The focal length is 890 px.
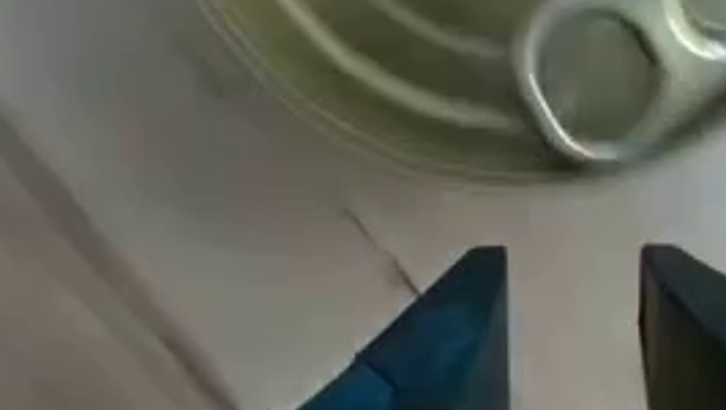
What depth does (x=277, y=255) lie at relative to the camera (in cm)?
13.8

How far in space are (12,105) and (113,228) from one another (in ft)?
0.072

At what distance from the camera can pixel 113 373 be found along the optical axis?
14.1cm

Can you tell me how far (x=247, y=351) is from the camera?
141mm

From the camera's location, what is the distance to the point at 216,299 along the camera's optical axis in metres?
0.139

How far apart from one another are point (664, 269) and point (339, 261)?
0.185ft

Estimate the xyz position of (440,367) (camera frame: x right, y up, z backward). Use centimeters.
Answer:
(0.7, -1.3, -7.3)

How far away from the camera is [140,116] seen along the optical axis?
0.433 feet

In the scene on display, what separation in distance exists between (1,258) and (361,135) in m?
0.061

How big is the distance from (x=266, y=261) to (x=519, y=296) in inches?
1.57

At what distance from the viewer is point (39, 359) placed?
140 millimetres

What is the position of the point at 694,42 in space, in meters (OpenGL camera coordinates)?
(0.040, 0.019, -0.101)

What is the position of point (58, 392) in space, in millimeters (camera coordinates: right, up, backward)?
(-44, -27, -142)

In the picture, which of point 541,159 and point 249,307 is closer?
point 541,159

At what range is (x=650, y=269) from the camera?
98 mm

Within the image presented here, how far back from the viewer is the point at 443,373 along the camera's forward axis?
0.073 metres

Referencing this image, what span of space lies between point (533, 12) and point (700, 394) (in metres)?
0.048

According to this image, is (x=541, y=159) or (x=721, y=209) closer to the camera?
(x=541, y=159)

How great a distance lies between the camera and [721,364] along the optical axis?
74mm
